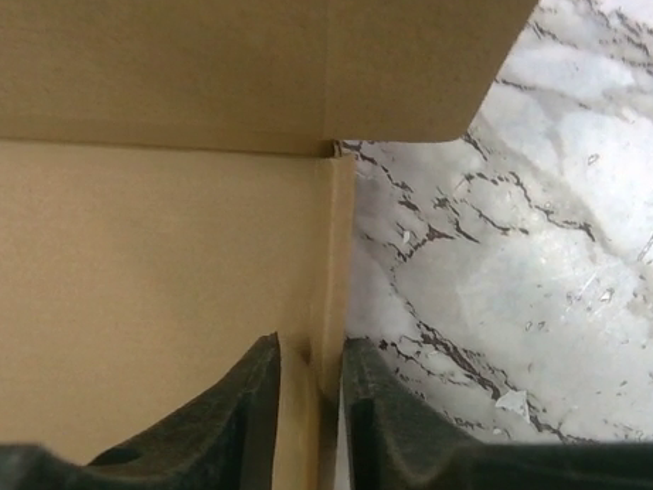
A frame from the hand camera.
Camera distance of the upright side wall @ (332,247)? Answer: 14.1 centimeters
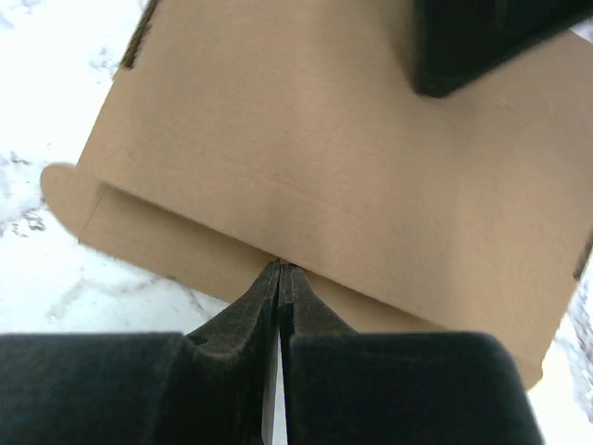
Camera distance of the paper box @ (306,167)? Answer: 13.7 centimeters
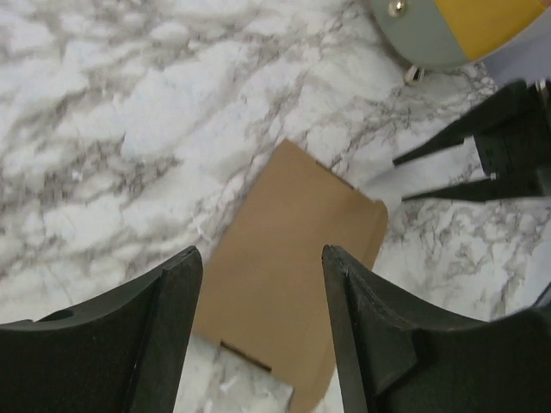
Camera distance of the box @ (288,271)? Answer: 31.1 centimeters
